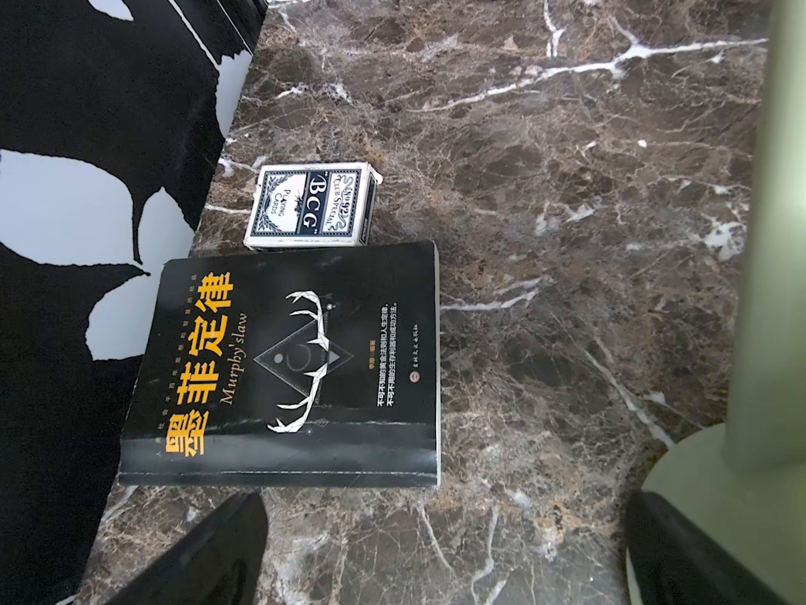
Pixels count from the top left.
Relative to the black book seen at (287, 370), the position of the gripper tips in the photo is lower.
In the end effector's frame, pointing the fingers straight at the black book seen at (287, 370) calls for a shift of 103mm left and 67mm down.
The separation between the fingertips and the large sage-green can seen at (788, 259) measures 136mm.
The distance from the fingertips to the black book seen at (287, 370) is 186mm.
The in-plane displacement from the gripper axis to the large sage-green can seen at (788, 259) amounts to 117mm right and 40mm up.
